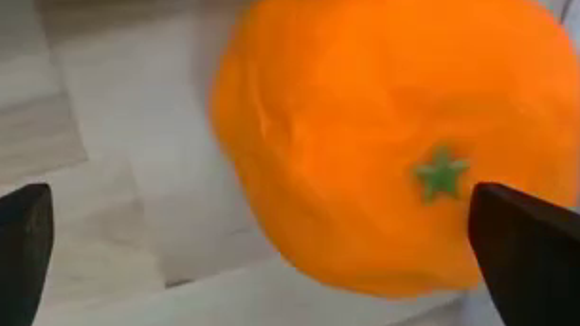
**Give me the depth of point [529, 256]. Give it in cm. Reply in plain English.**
In camera coordinates, point [529, 256] has a depth of 9.8 centimeters.

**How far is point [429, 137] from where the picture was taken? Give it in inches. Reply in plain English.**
Relative to the camera, point [429, 137] sits at a depth of 4.7 inches.

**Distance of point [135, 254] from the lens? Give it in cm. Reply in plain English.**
The estimated depth of point [135, 254] from the camera is 16.5 centimeters.

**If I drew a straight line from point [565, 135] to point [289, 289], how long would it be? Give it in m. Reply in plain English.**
Point [565, 135] and point [289, 289] sit about 0.088 meters from each other.

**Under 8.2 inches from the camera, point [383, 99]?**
yes

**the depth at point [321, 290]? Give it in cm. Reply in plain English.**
The camera is separated from point [321, 290] by 18.7 centimeters.

